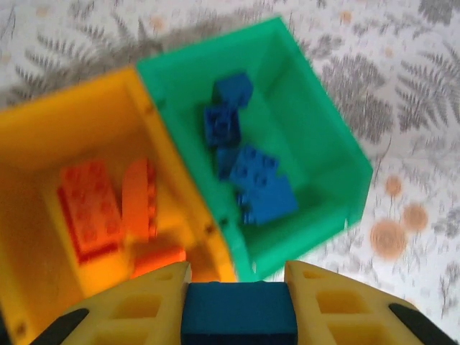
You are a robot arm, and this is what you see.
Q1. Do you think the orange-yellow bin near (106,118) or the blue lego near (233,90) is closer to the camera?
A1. The orange-yellow bin.

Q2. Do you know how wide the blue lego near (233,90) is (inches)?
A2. 1.3 in.

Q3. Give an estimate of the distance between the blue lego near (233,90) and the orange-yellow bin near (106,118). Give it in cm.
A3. 10.8 cm.

